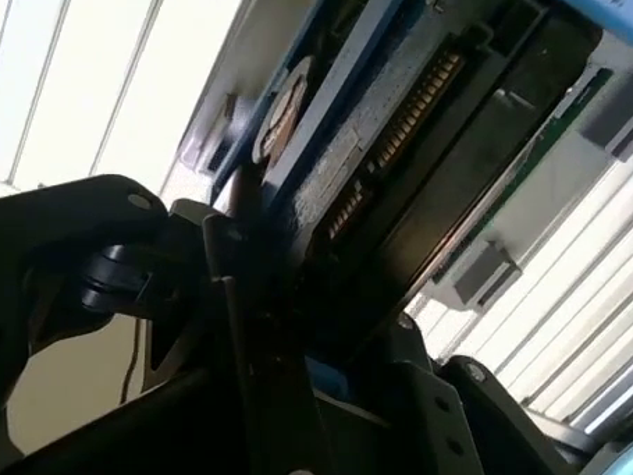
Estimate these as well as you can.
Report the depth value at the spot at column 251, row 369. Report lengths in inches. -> 3.2in
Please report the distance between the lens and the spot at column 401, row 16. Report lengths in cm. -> 12.0cm
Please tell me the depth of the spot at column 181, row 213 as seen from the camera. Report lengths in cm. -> 12.2cm
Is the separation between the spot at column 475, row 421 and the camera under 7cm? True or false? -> false
